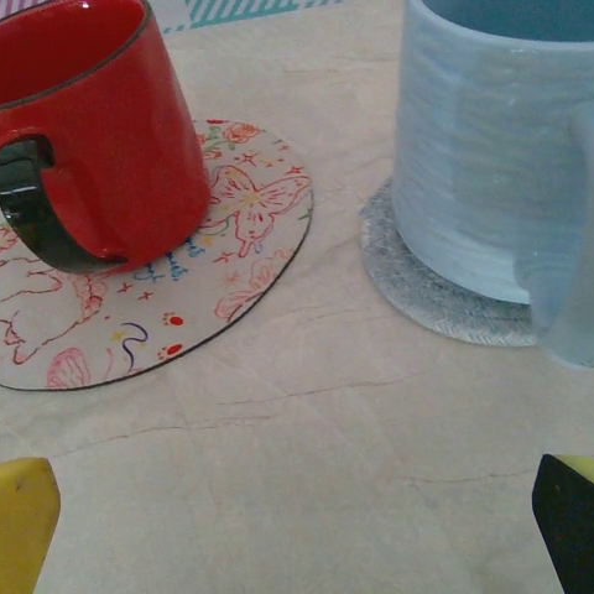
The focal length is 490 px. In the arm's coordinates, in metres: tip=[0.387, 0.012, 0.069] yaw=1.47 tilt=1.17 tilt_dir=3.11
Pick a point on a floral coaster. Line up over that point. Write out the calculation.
Floral coaster: pixel (31, 327)
Spot straight below the gripper: (330, 552)
Error right in the picture ≈ -0.124 m
Error up in the picture ≈ 0.093 m
Picture right, in the arm's axes = (cos(yaw), sin(yaw)) = (cos(1.47), sin(1.47)) = (0.101, 0.995)
Picture up, in the arm's axes = (-sin(yaw), cos(yaw)) = (-0.995, 0.101)
Move = error right * picture right + error up * picture up = -0.124 * (0.101, 0.995) + 0.093 * (-0.995, 0.101) = (-0.105, -0.114) m
Target = tip + move = (0.387, 0.012) + (-0.105, -0.114) = (0.282, -0.102) m
Length of the move = sqrt((-0.105)^2 + (-0.114)^2) = 0.155 m
Lined up before moving (within 0.02 m)? 0.155 >= 0.02, so no
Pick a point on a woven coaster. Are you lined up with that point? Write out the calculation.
Woven coaster: pixel (431, 300)
Spot straight below the gripper: (330, 552)
Error right in the picture ≈ 0.041 m
Error up in the picture ≈ 0.079 m
Picture right, in the arm's axes = (cos(yaw), sin(yaw)) = (cos(1.47), sin(1.47)) = (0.101, 0.995)
Picture up, in the arm's axes = (-sin(yaw), cos(yaw)) = (-0.995, 0.101)
Move = error right * picture right + error up * picture up = 0.041 * (0.101, 0.995) + 0.079 * (-0.995, 0.101) = (-0.074, 0.049) m
Target = tip + move = (0.387, 0.012) + (-0.074, 0.049) = (0.313, 0.061) m
Length of the move = sqrt((-0.074)^2 + 0.049^2) = 0.089 m
Lined up (within 0.02 m)? 0.089 >= 0.02, so no
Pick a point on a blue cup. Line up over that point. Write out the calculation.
Blue cup: pixel (540, 188)
Spot straight below the gripper: (330, 552)
Error right in the picture ≈ 0.065 m
Error up in the picture ≈ 0.069 m
Picture right, in the arm's axes = (cos(yaw), sin(yaw)) = (cos(1.47), sin(1.47)) = (0.101, 0.995)
Picture up, in the arm's axes = (-sin(yaw), cos(yaw)) = (-0.995, 0.101)
Move = error right * picture right + error up * picture up = 0.065 * (0.101, 0.995) + 0.069 * (-0.995, 0.101) = (-0.062, 0.072) m
Target = tip + move = (0.387, 0.012) + (-0.062, 0.072) = (0.325, 0.084) m
Length of the move = sqrt((-0.062)^2 + 0.072^2) = 0.095 m
Lined up before moving (within 0.02 m)? 0.095 >= 0.02, so no
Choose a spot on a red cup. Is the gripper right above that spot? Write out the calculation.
Red cup: pixel (60, 99)
Spot straight below the gripper: (330, 552)
Error right in the picture ≈ -0.067 m
Error up in the picture ≈ 0.111 m
Picture right, in the arm's axes = (cos(yaw), sin(yaw)) = (cos(1.47), sin(1.47)) = (0.101, 0.995)
Picture up, in the arm's axes = (-sin(yaw), cos(yaw)) = (-0.995, 0.101)
Move = error right * picture right + error up * picture up = -0.067 * (0.101, 0.995) + 0.111 * (-0.995, 0.101) = (-0.117, -0.055) m
Target = tip + move = (0.387, 0.012) + (-0.117, -0.055) = (0.270, -0.043) m
Length of the move = sqrt((-0.117)^2 + (-0.055)^2) = 0.129 m
Lined up (within 0.02 m)? 0.129 >= 0.02, so no
